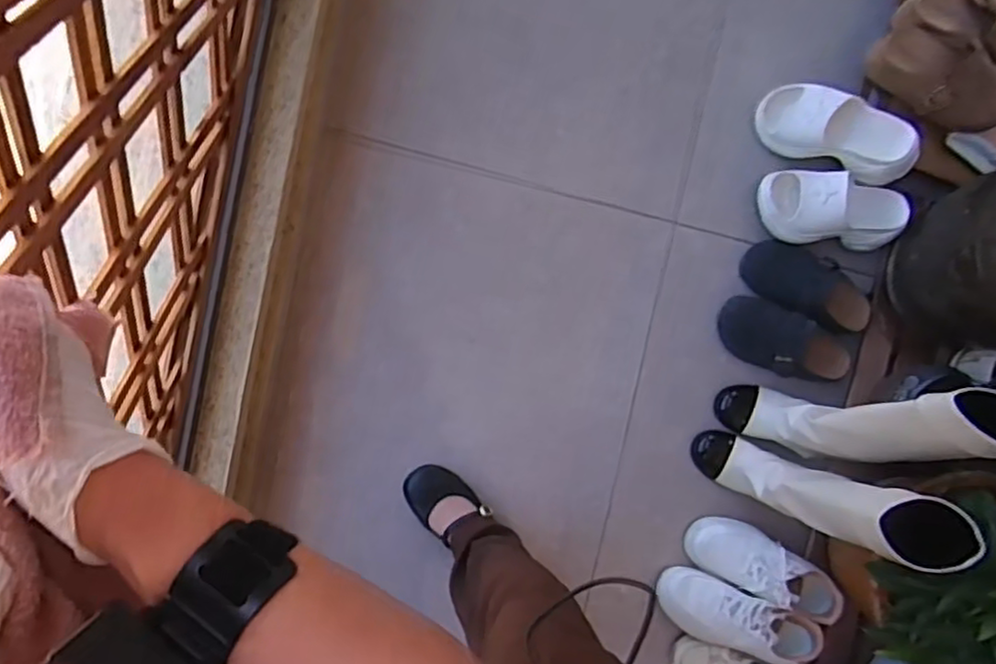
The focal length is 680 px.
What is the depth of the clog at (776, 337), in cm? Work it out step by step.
Endpoints: (716, 317), (849, 368)
True size ≈ 24.2 cm
Size in the image = √((849 - 716)² + (368 - 317)²) = 142 px
Distance = focal length × true size / size in the image = 680 × 24.2 / 142 = 115.9 cm
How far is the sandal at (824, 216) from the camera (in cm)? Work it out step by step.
Endpoints: (755, 200), (911, 217)
True size ≈ 25.9 cm
Size in the image = √((911 - 755)² + (217 - 200)²) = 157 px
Distance = focal length × true size / size in the image = 680 × 25.9 / 157 = 112.2 cm
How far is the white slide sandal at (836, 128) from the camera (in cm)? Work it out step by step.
Endpoints: (757, 104), (918, 159)
True size ≈ 27.7 cm
Size in the image = √((918 - 757)² + (159 - 104)²) = 170 px
Distance = focal length × true size / size in the image = 680 × 27.7 / 170 = 110.8 cm
